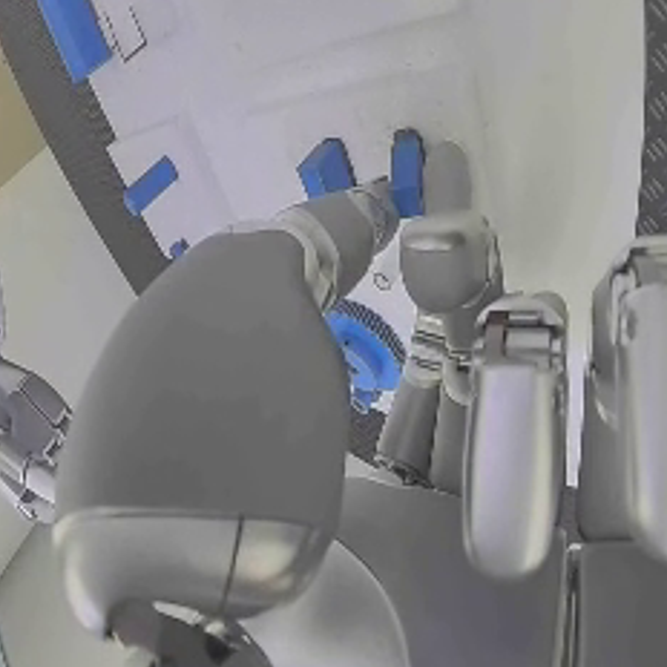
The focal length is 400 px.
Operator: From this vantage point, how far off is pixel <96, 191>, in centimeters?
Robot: 46.1
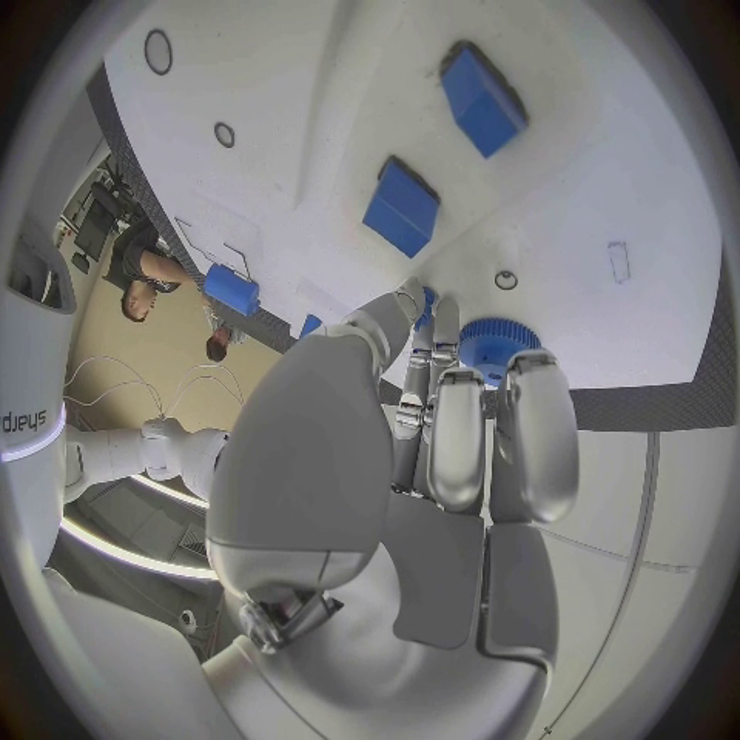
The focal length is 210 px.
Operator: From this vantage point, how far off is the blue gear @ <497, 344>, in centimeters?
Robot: 10.8
